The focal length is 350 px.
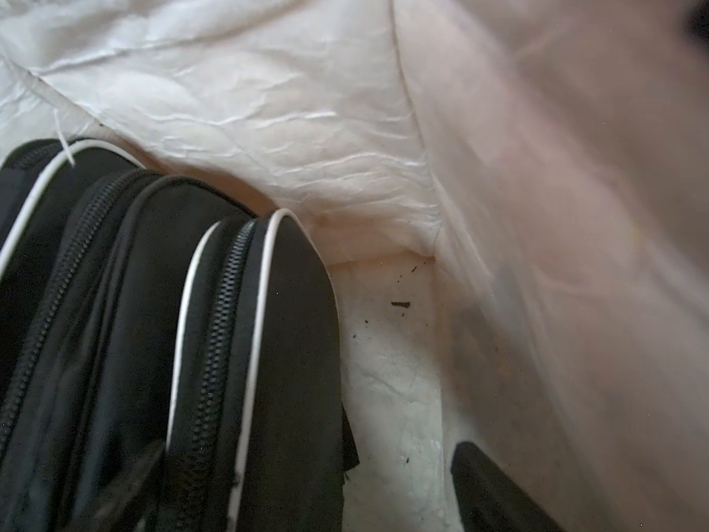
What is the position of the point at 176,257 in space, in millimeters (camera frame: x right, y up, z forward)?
(-63, 3, 117)

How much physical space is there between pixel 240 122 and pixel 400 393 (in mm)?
192

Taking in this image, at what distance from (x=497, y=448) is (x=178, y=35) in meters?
0.205

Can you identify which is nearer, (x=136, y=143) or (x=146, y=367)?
(x=146, y=367)

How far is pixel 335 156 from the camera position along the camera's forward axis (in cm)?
13.4

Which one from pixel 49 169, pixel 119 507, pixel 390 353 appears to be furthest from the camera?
pixel 390 353

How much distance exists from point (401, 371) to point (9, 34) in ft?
0.799

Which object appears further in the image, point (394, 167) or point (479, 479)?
point (394, 167)

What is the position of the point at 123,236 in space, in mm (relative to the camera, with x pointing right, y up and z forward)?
(-76, 9, 107)

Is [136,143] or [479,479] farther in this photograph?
[136,143]

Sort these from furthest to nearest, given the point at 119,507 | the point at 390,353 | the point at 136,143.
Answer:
the point at 390,353 > the point at 136,143 > the point at 119,507

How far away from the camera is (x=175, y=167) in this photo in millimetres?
147

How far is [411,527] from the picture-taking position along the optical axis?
0.218m

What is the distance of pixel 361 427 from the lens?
9.32 inches

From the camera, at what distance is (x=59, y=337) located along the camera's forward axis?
92 mm

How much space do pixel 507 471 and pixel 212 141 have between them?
18.7 centimetres

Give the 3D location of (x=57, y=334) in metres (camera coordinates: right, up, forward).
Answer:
(-0.086, -0.018, 0.092)

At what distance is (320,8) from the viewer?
77mm

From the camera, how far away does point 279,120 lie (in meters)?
0.118

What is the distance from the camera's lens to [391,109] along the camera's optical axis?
0.109 meters

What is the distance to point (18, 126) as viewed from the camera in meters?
0.118

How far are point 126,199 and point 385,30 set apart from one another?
0.097 meters

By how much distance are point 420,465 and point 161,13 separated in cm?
24.7
